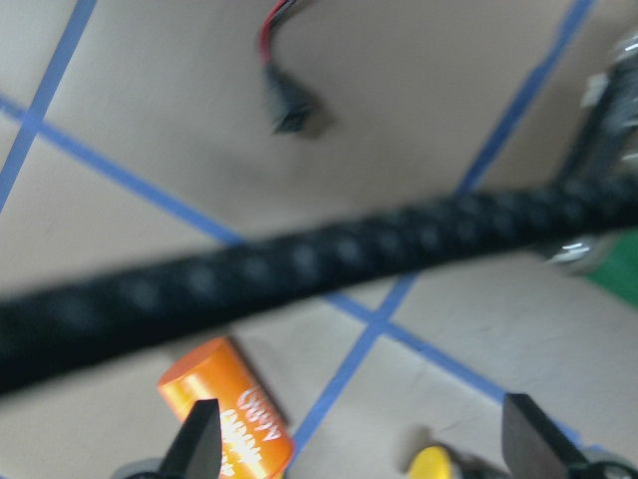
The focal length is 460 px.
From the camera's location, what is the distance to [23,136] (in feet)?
0.907

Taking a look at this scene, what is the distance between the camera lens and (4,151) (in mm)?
281

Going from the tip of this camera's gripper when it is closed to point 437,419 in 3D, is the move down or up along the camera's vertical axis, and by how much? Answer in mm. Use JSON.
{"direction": "down", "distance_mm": 53}

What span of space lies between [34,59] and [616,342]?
377mm

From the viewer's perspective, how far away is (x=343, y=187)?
0.265 m

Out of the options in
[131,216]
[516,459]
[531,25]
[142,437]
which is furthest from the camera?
[142,437]

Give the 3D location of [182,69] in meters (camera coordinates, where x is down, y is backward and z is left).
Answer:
(-0.096, -0.258, 0.077)

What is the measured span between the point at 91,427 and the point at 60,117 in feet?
0.642

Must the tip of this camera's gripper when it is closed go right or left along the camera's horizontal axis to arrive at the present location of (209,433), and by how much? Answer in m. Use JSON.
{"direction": "left", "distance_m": 0.044}

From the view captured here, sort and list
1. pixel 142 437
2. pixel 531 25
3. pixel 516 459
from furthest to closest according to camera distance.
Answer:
pixel 142 437
pixel 531 25
pixel 516 459

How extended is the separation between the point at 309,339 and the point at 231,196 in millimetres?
98

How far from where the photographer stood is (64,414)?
0.982 ft

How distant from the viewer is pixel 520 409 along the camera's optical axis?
13.2 centimetres

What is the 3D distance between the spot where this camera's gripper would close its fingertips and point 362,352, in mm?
124

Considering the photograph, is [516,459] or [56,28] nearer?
[516,459]

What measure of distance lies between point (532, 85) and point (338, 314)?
169mm

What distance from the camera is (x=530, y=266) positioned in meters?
0.267

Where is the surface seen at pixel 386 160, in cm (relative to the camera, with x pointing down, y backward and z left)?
(-4.6, -26.1, -3.6)

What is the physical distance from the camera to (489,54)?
24.9 centimetres

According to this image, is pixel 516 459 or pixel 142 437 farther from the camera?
pixel 142 437

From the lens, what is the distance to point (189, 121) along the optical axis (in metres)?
0.263

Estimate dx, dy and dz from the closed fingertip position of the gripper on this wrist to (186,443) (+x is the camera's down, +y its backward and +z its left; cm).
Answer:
(-0.6, 4.2, 4.7)

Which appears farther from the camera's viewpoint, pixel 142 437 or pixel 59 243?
pixel 142 437

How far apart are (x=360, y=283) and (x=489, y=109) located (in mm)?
120

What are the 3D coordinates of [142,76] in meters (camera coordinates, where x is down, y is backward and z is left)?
(-0.093, -0.260, 0.101)

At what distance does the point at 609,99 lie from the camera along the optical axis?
249 mm

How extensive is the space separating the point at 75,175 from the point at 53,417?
15.9 cm
